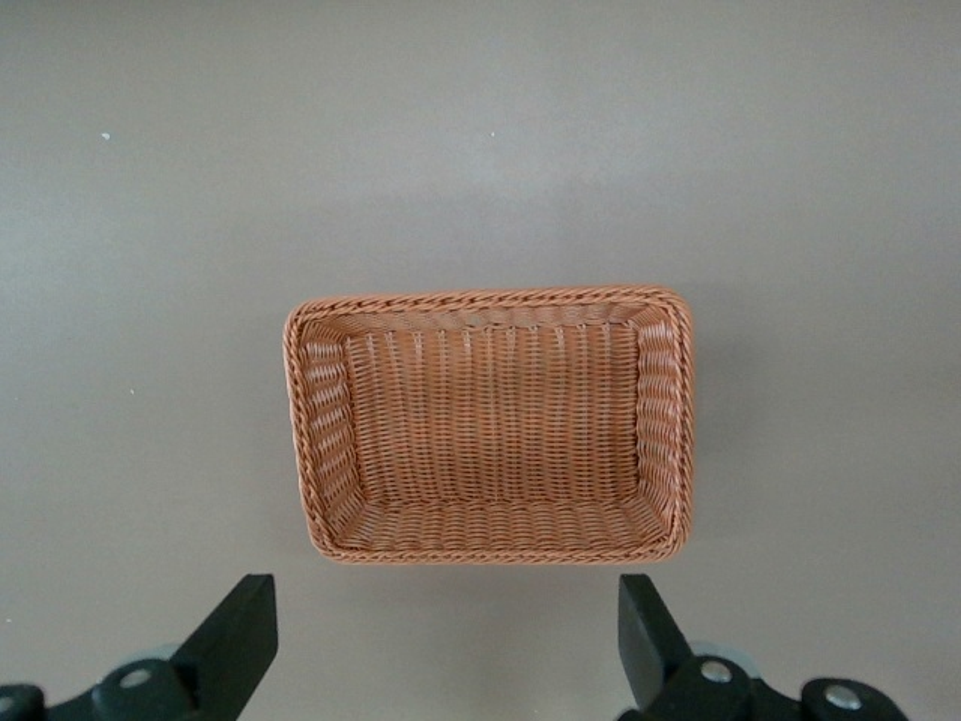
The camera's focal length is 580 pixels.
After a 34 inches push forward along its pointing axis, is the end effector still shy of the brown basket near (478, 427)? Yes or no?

no

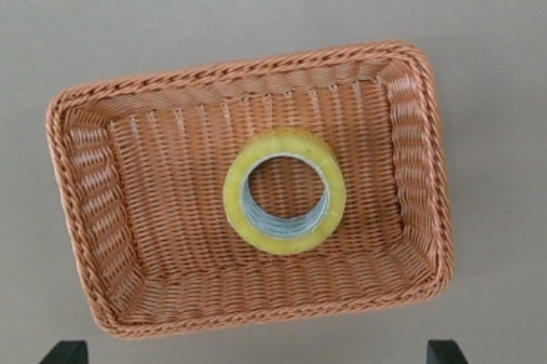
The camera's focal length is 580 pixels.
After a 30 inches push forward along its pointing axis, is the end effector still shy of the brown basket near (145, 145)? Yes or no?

no

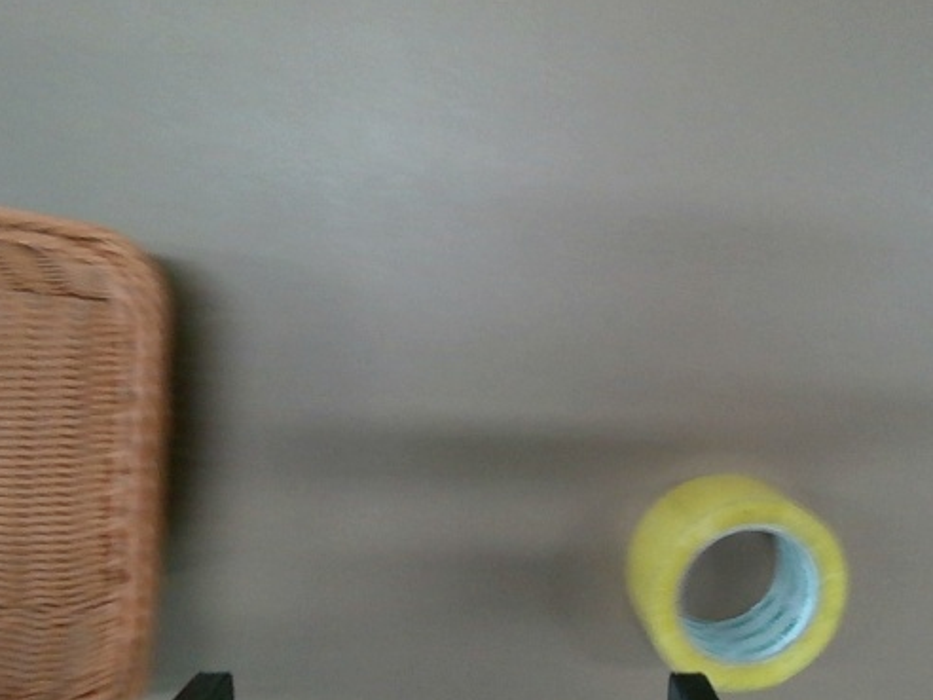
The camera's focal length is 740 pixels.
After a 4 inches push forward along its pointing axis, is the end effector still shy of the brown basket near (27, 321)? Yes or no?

yes

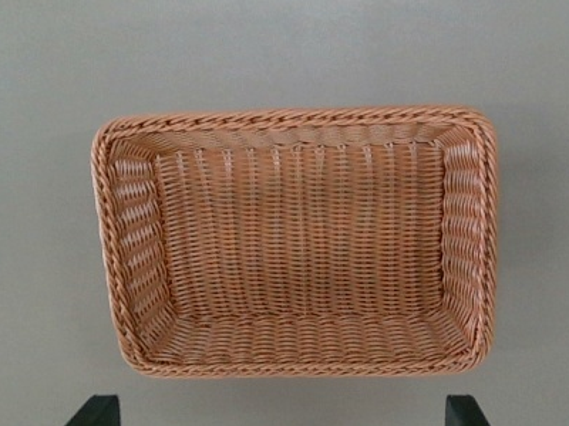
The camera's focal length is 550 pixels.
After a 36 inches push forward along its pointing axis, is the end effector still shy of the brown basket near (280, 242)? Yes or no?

no

